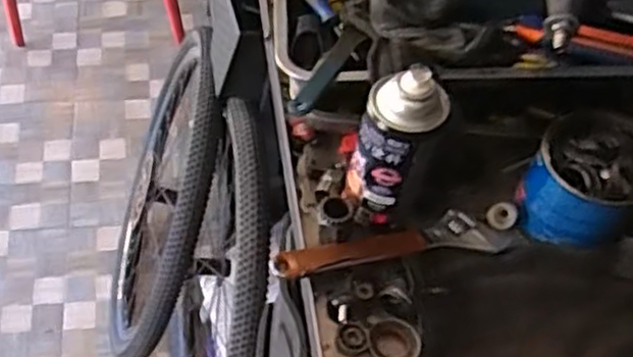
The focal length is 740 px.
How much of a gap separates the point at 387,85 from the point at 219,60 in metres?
0.57

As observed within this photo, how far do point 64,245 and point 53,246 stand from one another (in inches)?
1.03

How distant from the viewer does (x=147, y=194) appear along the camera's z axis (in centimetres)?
138.5

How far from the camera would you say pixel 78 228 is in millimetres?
1674

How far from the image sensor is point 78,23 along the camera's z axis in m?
2.12

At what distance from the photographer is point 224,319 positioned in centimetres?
130.6

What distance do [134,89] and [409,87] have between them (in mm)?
1491

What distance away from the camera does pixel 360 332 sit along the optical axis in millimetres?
659

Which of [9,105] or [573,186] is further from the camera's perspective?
[9,105]

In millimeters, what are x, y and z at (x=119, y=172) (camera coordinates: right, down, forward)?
(-483, -14, 1781)

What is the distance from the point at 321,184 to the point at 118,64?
144.3cm

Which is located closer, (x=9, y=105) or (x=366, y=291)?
(x=366, y=291)

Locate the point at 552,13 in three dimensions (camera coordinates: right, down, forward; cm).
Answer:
(20.4, -14.3, 70.3)

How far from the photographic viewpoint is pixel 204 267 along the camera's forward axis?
1258mm

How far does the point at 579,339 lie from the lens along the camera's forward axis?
2.237 ft

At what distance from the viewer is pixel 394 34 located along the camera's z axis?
721 millimetres

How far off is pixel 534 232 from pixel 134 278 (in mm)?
1003

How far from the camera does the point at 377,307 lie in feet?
2.21

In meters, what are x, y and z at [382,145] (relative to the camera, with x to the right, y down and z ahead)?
(0.052, -0.026, 0.624)

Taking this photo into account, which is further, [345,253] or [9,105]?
[9,105]

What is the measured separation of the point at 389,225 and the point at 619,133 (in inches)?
8.48
